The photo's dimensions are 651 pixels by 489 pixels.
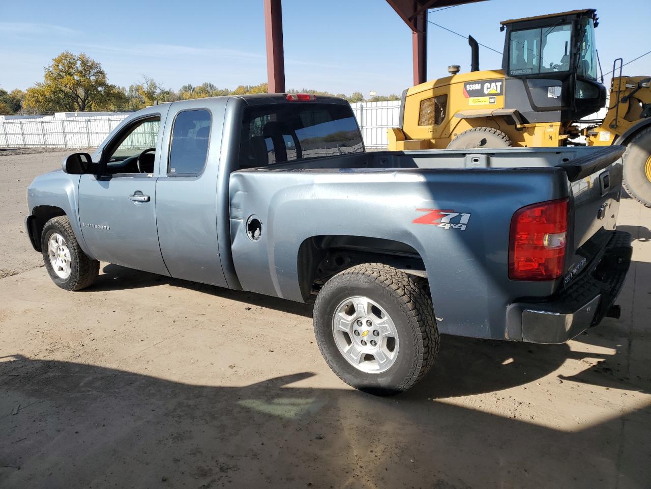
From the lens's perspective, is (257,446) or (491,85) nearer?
(257,446)

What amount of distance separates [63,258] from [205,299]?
1751 millimetres

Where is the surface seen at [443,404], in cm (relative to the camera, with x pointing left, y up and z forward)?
(-74, -100, 323)

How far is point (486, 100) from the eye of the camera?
32.8 ft

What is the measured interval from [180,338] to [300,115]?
7.15 feet

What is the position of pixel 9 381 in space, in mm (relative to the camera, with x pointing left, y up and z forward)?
(2300, -995, 3766)

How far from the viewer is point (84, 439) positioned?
9.86 feet

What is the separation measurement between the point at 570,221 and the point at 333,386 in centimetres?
181

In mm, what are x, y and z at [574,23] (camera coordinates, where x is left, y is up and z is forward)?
(-4228, 3745, 8758)

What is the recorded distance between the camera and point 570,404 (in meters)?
3.17

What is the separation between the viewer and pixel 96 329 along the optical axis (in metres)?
4.65

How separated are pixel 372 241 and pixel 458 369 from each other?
115cm

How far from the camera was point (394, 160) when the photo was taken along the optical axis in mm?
5219

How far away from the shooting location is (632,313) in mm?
4504

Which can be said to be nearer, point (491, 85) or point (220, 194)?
point (220, 194)

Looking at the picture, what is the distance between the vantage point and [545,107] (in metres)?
9.37

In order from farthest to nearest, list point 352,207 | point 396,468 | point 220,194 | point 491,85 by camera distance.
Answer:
point 491,85 > point 220,194 > point 352,207 > point 396,468

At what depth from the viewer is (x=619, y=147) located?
4.11 metres

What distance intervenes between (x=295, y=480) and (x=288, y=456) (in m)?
0.20

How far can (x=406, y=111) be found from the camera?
11578 millimetres

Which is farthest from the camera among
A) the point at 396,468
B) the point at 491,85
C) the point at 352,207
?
the point at 491,85

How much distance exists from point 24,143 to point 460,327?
5207 cm

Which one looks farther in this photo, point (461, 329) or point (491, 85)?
point (491, 85)
